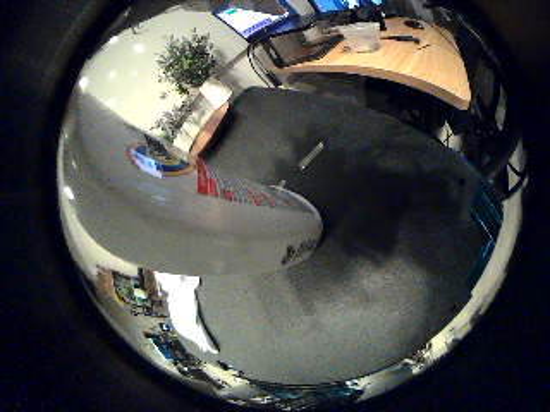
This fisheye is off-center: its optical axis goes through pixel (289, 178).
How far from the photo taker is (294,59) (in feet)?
1.41

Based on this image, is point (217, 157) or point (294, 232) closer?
point (294, 232)

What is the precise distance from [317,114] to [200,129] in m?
0.57

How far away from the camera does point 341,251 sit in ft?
0.34

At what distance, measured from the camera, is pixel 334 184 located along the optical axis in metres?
0.14

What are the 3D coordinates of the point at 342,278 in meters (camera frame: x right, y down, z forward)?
(0.046, 0.094, 0.090)

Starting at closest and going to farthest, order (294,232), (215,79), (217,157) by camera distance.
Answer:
(294,232) → (217,157) → (215,79)

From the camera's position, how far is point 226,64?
45.9cm

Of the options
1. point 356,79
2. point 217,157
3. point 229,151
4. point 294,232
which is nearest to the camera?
point 294,232

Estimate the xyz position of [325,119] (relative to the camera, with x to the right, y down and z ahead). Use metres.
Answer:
(0.050, -0.082, 0.183)

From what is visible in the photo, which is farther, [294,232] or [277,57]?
[277,57]

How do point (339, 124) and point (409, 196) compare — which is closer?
point (409, 196)

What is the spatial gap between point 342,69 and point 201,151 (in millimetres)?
465

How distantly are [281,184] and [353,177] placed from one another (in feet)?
0.30

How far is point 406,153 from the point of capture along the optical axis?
10.6cm

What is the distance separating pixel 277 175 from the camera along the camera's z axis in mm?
182

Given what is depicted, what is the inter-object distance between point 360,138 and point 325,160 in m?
0.05

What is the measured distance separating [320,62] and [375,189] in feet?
1.31

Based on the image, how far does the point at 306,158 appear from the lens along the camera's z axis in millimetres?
167

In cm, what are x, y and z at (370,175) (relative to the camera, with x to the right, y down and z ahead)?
(7.9, 0.2, 11.9)

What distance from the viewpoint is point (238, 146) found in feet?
0.94

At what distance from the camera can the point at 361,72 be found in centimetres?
22.2

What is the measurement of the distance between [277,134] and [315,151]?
93 millimetres
